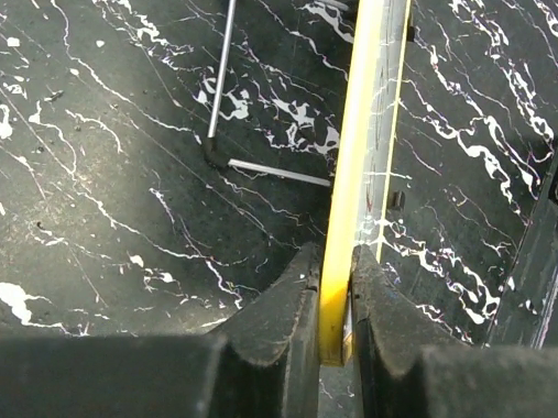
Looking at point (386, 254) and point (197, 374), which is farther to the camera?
point (386, 254)

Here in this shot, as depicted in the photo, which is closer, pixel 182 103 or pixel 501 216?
pixel 182 103

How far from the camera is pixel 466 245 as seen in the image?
17.66 inches

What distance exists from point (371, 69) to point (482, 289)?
0.387 metres

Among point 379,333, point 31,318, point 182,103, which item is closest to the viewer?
point 379,333

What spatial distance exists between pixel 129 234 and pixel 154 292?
4.0 centimetres

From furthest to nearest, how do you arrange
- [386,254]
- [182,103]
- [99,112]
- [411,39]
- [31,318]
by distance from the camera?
[411,39], [386,254], [182,103], [99,112], [31,318]

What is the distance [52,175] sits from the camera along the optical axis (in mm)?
307

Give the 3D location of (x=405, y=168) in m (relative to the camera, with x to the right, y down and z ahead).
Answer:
(0.118, -0.037, 0.429)

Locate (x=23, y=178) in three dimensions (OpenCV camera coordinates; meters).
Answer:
(-0.149, -0.018, 0.301)

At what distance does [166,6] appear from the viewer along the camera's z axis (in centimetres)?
35.3

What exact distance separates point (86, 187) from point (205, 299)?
0.344 ft

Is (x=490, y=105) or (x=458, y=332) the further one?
(x=490, y=105)

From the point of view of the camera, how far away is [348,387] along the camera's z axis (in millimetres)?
372

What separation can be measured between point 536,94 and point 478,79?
10.5cm

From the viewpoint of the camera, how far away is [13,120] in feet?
0.994

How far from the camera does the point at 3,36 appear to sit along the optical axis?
30.7 centimetres

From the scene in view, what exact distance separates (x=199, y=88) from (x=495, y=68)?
0.348 meters

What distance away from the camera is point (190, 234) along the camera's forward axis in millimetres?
337

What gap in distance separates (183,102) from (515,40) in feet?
1.369

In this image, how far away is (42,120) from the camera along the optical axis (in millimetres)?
309

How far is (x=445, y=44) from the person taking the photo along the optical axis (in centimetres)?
47.8

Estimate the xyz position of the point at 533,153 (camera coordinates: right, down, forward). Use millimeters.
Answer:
(295, -64, 517)
